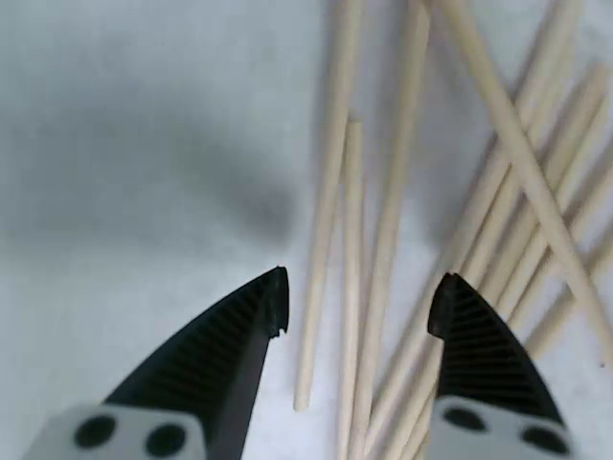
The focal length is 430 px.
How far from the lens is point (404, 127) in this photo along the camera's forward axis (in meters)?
0.136

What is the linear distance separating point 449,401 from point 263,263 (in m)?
0.082

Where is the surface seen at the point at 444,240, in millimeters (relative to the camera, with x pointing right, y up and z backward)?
(50, -6, -150)

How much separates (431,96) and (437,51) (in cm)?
1.3

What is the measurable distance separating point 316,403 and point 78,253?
0.334 ft

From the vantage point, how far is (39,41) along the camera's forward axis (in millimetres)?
122

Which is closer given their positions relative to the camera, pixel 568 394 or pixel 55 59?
pixel 55 59

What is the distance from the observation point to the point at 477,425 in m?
0.074

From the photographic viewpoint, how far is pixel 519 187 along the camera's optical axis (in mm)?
145

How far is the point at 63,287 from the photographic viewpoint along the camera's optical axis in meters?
0.146

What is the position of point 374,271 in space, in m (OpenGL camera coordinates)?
(0.026, -0.017, -0.150)

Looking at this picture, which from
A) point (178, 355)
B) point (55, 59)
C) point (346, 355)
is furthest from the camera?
point (346, 355)

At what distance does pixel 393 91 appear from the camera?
0.133 meters

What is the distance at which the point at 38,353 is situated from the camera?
0.153 meters

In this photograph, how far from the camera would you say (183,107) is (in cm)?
13.1

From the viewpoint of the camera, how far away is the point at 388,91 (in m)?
0.133

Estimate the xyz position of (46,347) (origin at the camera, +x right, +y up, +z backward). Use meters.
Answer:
(-0.089, -0.043, -0.153)

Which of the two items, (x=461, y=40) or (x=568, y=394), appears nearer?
(x=461, y=40)

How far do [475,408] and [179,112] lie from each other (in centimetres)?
10.9

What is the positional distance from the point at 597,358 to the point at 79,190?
197 mm

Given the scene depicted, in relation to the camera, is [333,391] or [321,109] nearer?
[321,109]

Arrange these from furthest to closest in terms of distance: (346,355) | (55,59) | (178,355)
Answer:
(346,355) → (55,59) → (178,355)

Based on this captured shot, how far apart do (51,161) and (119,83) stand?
0.106 feet
